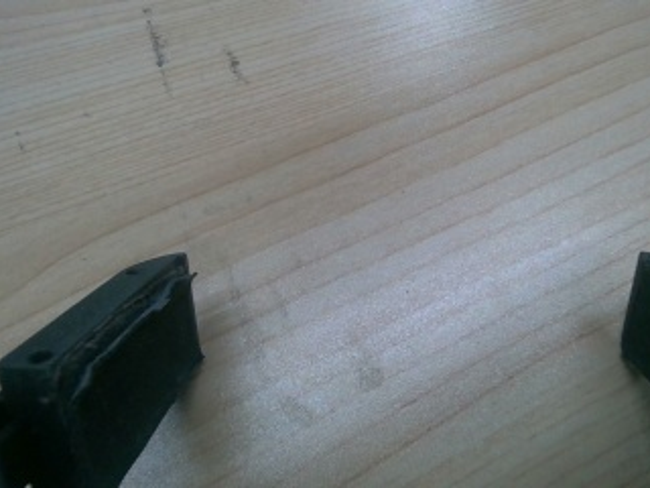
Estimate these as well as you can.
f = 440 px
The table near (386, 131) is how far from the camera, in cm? 12.4 cm
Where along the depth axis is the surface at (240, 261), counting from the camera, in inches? 4.3 in
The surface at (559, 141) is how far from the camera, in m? 0.118 m
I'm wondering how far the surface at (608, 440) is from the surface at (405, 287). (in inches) 2.1 in
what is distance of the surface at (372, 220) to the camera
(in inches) 4.4 in
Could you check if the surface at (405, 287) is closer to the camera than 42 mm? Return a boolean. false
